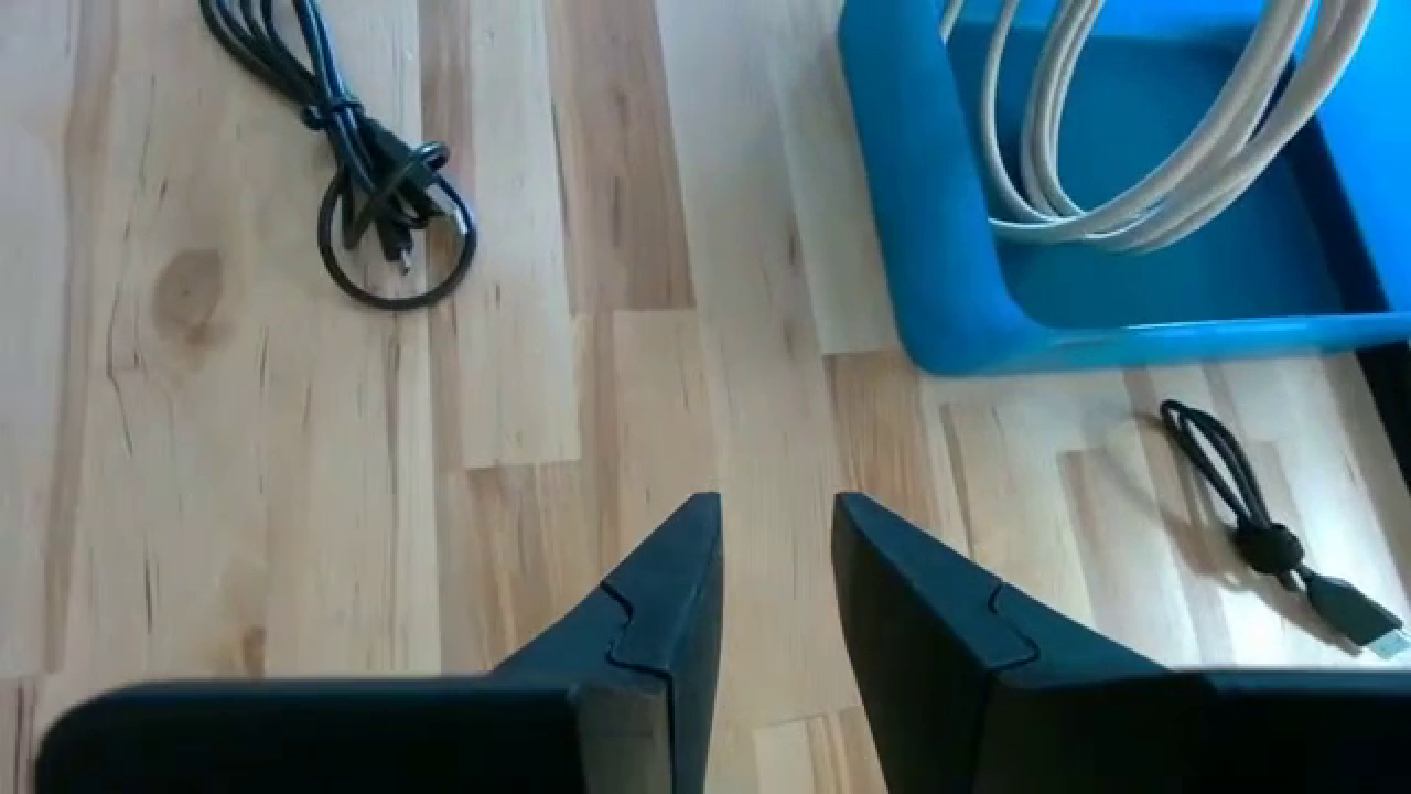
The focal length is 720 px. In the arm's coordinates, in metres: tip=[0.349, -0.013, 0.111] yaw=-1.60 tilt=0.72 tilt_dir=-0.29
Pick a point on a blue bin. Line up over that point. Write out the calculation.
Blue bin: pixel (1286, 283)
Going straight down, the gripper lands at: (664, 583)
Gap right in the image ≈ 0.291 m
Gap up in the image ≈ 0.144 m
Image right, in the arm's axes = (cos(yaw), sin(yaw)) = (cos(-1.60), sin(-1.60)) = (-0.029, -1.000)
Image up, in the arm's axes = (-sin(yaw), cos(yaw)) = (1.000, -0.029)
Move = gap right × image right + gap up × image up = 0.291 × (-0.029, -1.000) + 0.144 × (1.000, -0.029) = (0.136, -0.295) m
New position = tip + move = (0.349, -0.013) + (0.136, -0.295) = (0.485, -0.308) m
Distance to move = √(0.136² + (-0.295)²) = 0.325 m
Lined up to begin with (within 0.02 m)? 0.325 ≥ 0.02, so no
